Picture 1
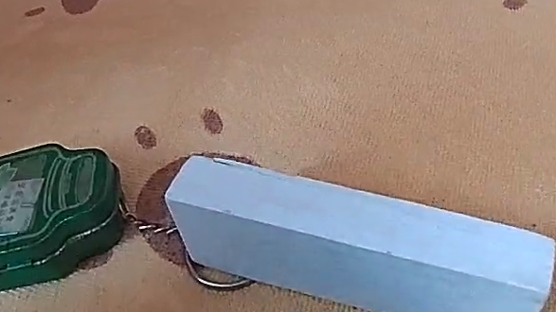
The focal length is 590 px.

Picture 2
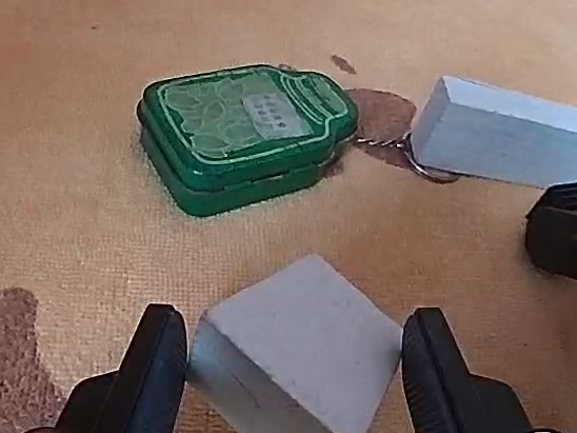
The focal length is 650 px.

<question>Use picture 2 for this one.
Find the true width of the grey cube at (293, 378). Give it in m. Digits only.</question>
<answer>0.035</answer>
